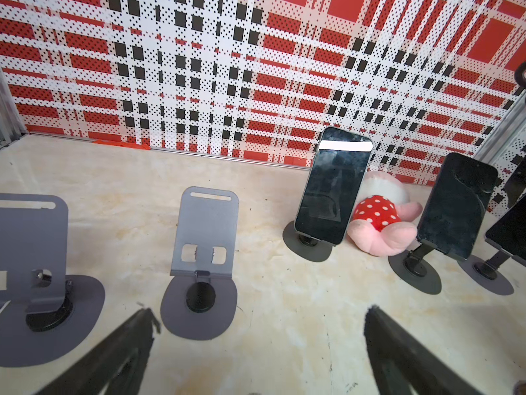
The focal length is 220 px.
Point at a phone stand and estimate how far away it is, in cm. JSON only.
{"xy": [18, 239], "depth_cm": 17.2}
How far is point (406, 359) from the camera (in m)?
0.069
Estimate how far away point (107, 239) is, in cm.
29.5
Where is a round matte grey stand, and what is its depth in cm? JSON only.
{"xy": [316, 252], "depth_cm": 35.4}
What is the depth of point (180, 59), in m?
0.457
